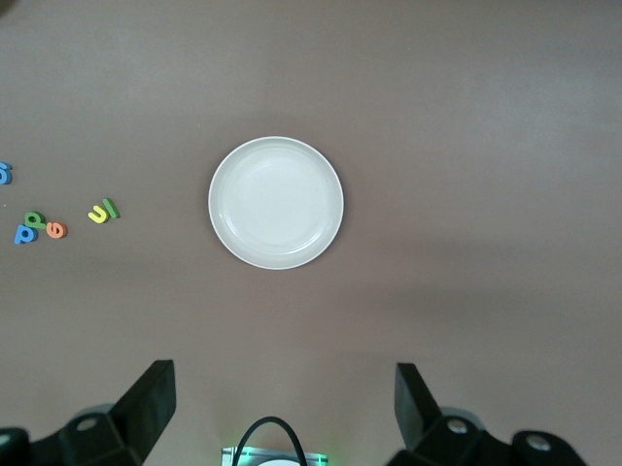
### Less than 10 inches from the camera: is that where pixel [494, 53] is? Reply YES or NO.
NO

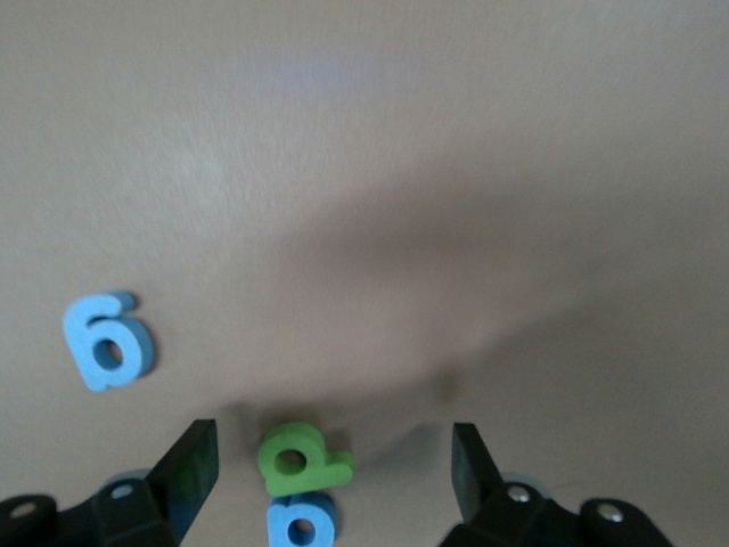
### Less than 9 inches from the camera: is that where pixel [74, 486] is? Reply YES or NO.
YES

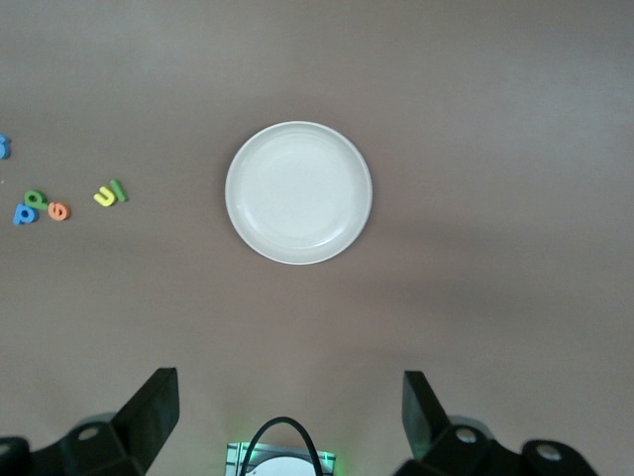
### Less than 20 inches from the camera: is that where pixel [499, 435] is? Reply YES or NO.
NO

